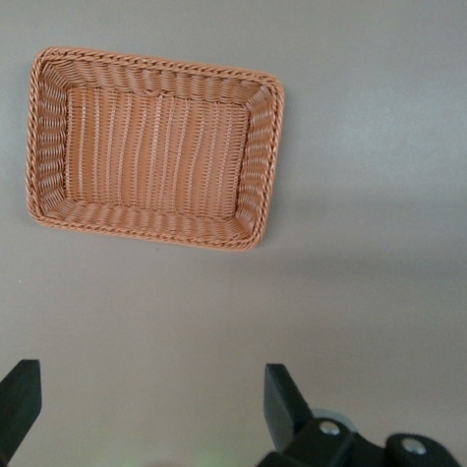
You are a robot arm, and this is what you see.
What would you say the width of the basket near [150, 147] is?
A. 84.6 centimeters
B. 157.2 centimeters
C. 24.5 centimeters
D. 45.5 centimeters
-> C.
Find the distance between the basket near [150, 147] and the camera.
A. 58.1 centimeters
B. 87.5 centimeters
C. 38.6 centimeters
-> A.
